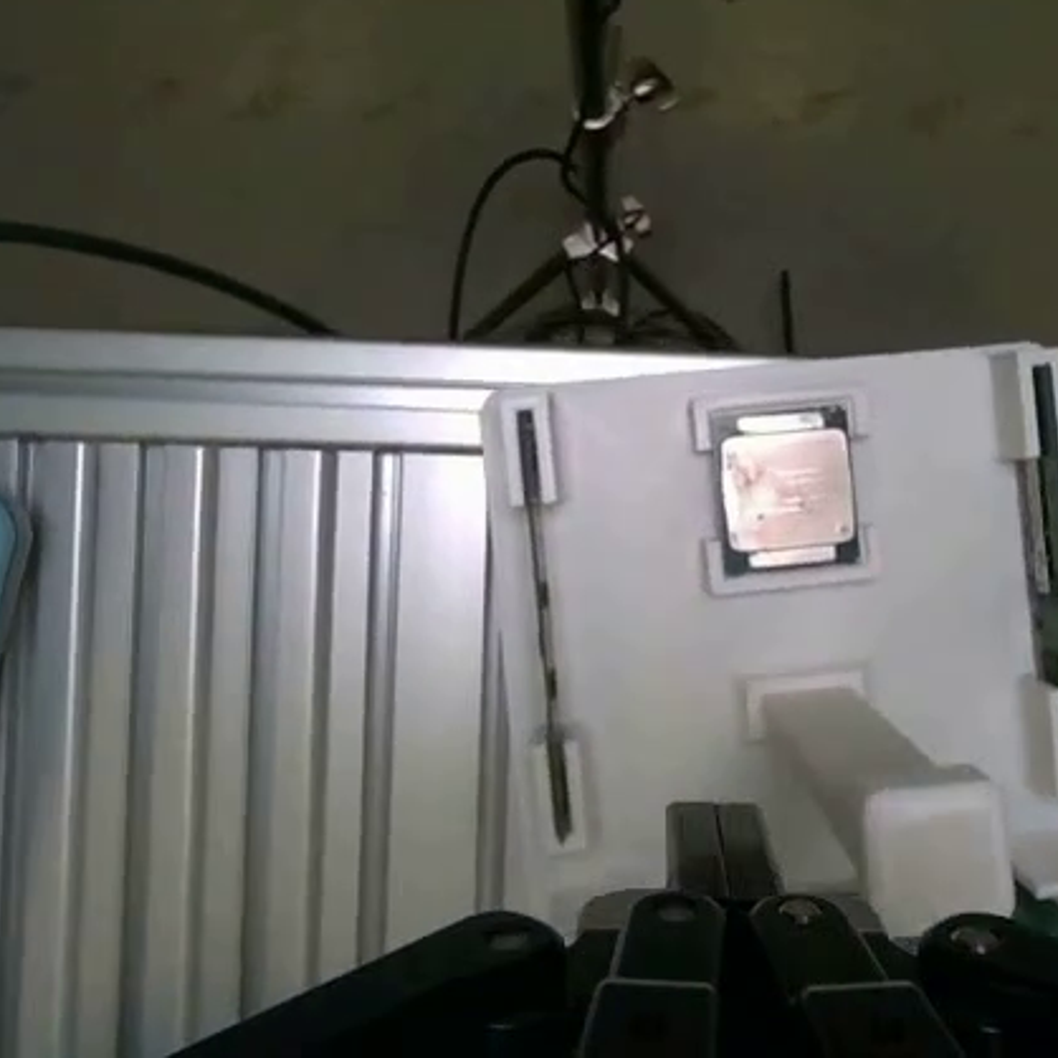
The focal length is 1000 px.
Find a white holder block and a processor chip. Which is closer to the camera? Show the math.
White holder block: at (917, 823), depth: about 19.4 cm
Processor chip: at (783, 461), depth: about 32.5 cm
Compare the depths: 19.4 < 32.5
Closer: white holder block
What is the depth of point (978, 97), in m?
1.252
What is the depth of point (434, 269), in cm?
120.5
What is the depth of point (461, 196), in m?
1.213
